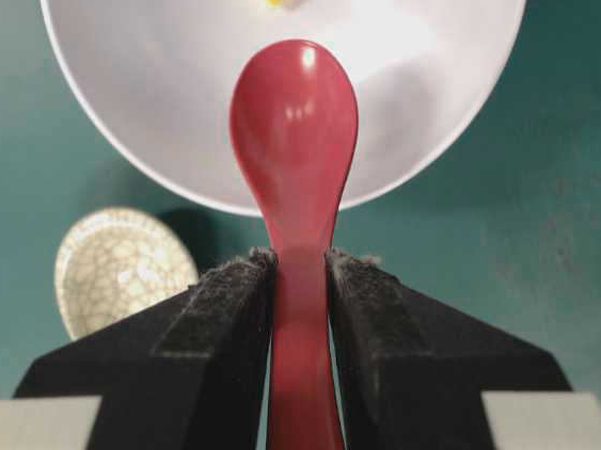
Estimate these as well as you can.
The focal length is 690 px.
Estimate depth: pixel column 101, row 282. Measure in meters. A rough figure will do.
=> 0.31 meters.
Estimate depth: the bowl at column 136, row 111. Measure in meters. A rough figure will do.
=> 0.24 meters.
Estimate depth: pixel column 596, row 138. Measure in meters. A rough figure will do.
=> 0.27 meters.
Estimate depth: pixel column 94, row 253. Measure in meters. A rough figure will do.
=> 0.29 meters.
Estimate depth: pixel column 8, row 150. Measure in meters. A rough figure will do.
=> 0.31 meters.
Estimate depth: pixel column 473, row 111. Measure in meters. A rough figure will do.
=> 0.21 meters.
